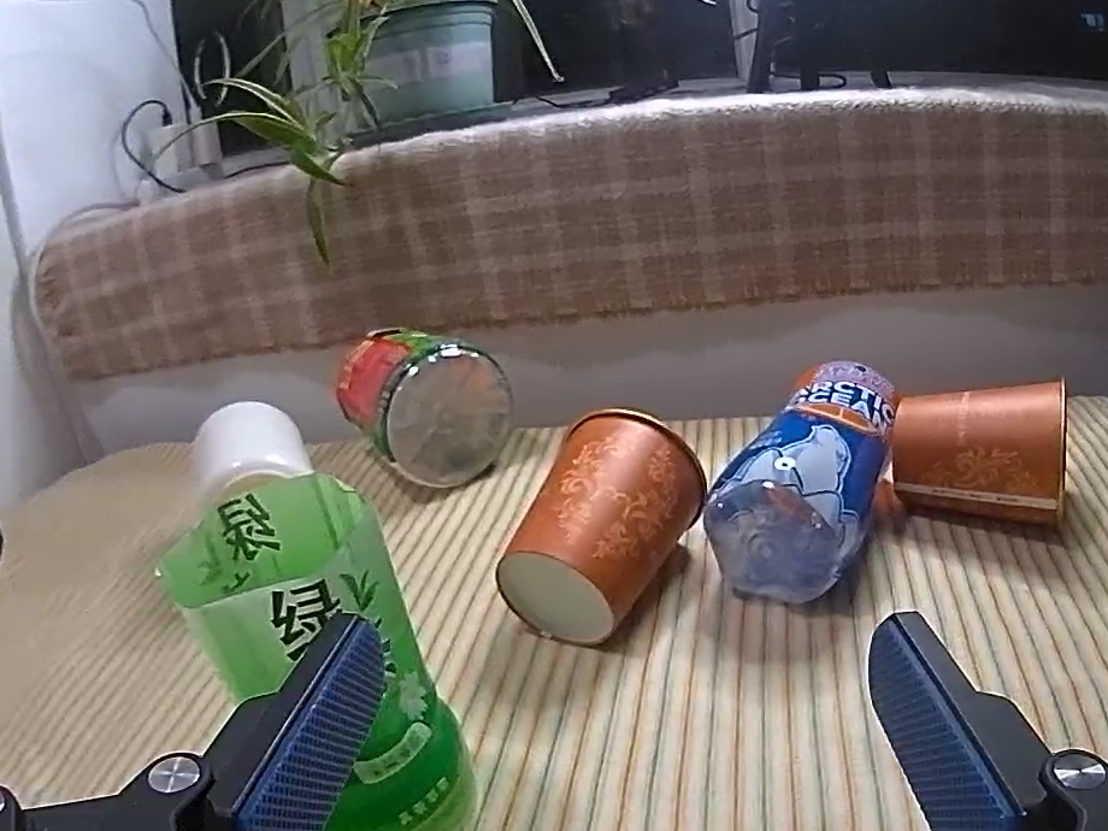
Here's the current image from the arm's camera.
Query: Point to the blue bottle.
Result: (811,496)
